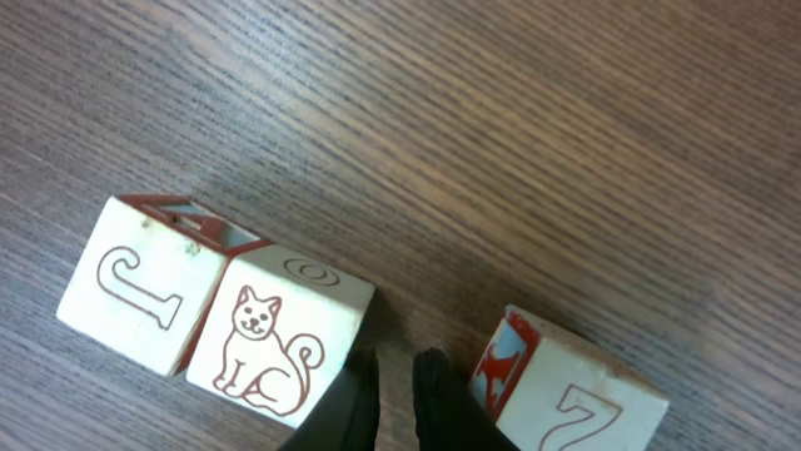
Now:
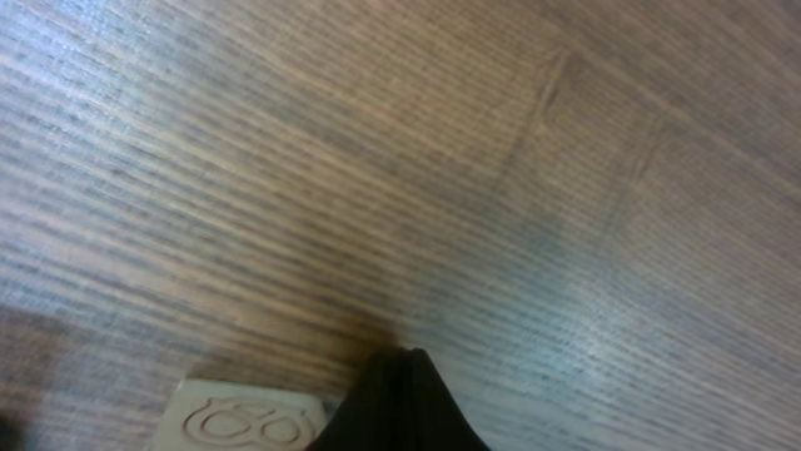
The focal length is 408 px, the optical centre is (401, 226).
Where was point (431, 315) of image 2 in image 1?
[702, 287]
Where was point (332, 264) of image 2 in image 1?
[620, 229]
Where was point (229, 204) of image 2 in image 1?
[548, 171]
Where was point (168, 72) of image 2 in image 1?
[519, 69]
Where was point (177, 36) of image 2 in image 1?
[528, 44]
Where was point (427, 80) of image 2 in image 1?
[724, 78]
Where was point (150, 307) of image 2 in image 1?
[481, 243]
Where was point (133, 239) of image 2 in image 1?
[478, 190]
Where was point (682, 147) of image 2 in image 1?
out of view
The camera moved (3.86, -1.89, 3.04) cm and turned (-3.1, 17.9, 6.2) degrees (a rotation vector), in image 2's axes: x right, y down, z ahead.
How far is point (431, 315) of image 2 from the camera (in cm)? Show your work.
Same point in image 1: (702, 287)
Lens distortion: small
Corrected for the turn = (702, 287) rotated by (3.1, -17.9, -6.2) degrees = (540, 235)
Parallax in x = 540 − 431 = 109 px
Pixels from centre = 540 − 401 = 139 px
Depth = (focal length × move right − pixels from centre × move ahead) / parallax = (408 × 3.86 − 139 × 3.04) / 109 = (1574.88 − 422.56) / 109 = 1152.32 / 109 = 10.6 cm
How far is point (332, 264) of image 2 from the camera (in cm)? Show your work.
Same point in image 1: (620, 229)
Lens distortion: small
Corrected for the turn = (620, 229) rotated by (3.1, -17.9, -6.2) degrees = (474, 193)
Parallax in x = 474 − 332 = 142 px
Pixels from centre = 474 − 401 = 73 px
Depth = (focal length × move right − pixels from centre × move ahead) / parallax = (408 × 3.86 − 73 × 3.04) / 142 = (1574.88 − 221.92) / 142 = 1352.96 / 142 = 9.5 cm
